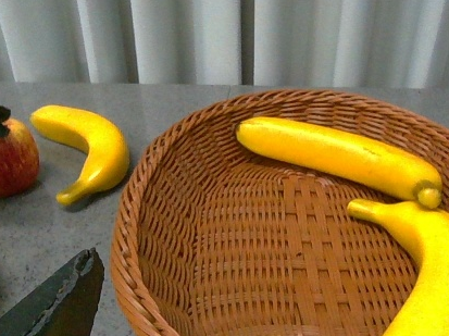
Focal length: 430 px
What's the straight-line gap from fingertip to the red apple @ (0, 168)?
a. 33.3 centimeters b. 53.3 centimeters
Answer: a.
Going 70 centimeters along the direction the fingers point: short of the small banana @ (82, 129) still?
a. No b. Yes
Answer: a.
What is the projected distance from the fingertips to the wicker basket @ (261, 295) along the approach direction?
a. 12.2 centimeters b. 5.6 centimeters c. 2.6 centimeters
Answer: a.
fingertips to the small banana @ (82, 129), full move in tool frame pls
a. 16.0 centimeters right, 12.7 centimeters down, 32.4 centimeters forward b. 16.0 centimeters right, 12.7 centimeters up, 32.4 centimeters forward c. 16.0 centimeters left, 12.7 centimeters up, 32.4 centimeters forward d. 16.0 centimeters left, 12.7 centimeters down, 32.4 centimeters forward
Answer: d.
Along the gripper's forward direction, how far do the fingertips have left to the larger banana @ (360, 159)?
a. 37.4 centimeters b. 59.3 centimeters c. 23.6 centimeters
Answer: c.
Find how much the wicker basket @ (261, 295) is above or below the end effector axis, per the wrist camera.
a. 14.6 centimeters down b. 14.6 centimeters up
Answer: a.
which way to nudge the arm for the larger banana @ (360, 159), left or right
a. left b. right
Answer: b.
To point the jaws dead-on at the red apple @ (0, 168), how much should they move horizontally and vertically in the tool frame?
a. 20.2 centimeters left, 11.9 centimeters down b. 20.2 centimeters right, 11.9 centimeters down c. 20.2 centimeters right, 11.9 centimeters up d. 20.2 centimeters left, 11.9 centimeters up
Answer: a.
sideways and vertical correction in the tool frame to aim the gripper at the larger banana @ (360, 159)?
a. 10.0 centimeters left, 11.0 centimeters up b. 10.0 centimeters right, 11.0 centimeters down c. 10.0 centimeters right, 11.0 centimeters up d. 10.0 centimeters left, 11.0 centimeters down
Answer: b.
